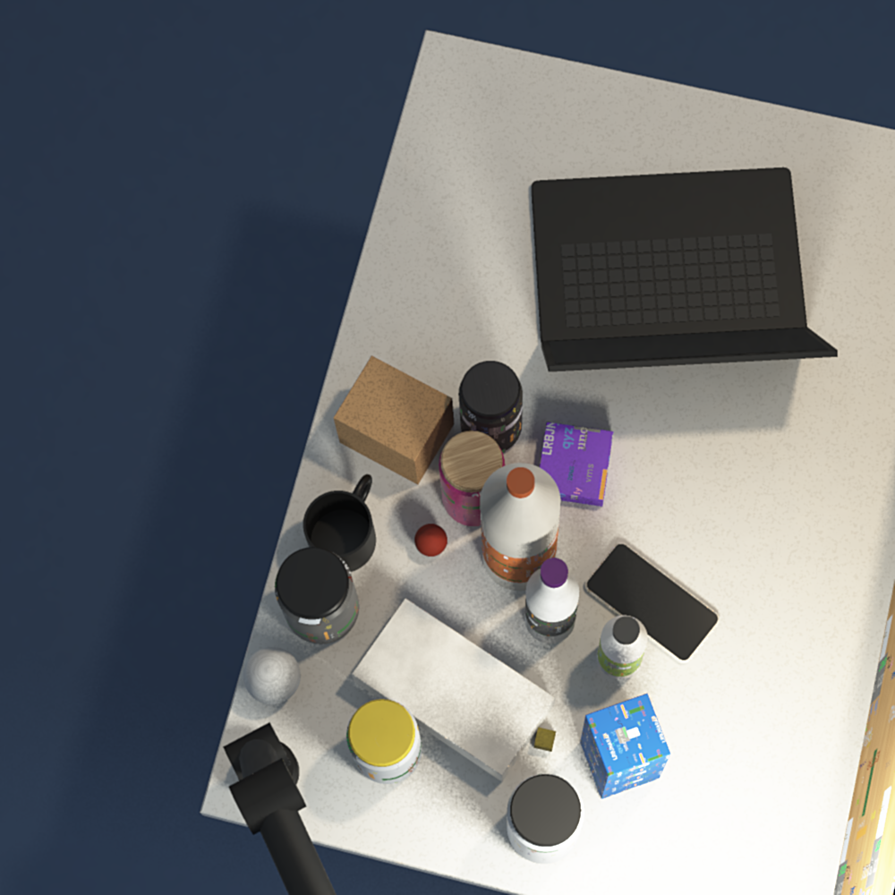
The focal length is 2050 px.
[INFO] distant one of the cube near (545, 739), the spot at (77, 405): The spot at (77, 405)
[INFO] distant one of the spot at (263, 157), the jar near (491, 403): The spot at (263, 157)
[INFO] depth at the spot at (576, 439): 2.47 metres
[INFO] depth reading for the spot at (592, 466): 2.46 metres
[INFO] 3D distance between the spot at (310, 626) and the jar near (491, 403): 0.33 metres
[INFO] camera depth of the mug near (343, 524): 2.47 metres
[INFO] the spot at (528, 585) depth (from camera): 2.30 metres
